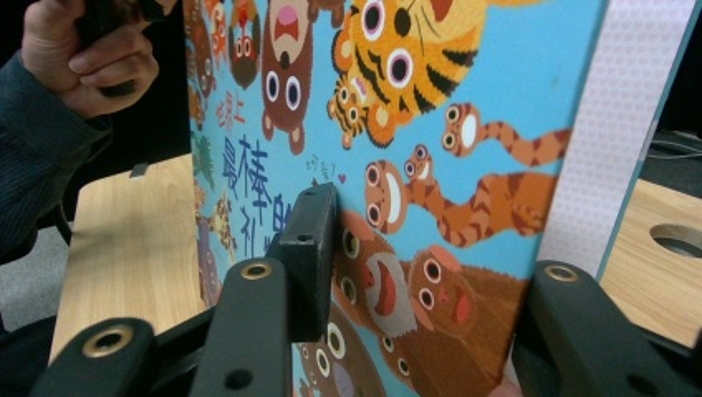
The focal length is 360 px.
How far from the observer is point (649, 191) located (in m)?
0.396

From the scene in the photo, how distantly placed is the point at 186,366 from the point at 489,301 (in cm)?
5.6

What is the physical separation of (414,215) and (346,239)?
2.8 centimetres

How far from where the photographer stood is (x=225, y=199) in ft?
0.728

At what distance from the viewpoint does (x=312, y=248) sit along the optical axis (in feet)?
0.251

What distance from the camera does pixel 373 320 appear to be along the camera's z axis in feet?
0.318

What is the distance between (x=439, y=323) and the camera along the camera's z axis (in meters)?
0.078

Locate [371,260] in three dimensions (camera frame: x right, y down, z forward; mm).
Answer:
(6, 16, 94)

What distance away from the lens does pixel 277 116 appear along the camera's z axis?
14.7 cm

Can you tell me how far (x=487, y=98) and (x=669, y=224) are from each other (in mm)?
407

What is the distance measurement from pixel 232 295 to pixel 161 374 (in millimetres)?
17

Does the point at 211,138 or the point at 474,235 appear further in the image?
the point at 211,138

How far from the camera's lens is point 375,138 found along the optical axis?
0.087 m

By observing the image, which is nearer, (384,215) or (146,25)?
(384,215)

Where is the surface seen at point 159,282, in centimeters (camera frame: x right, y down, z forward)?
(-18.3, 8.1, 34.4)

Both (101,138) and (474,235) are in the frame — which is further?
(101,138)

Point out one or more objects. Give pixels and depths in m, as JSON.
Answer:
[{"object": "cover", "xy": [464, 124], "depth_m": 0.066}]

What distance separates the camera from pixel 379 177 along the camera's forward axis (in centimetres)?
8.7
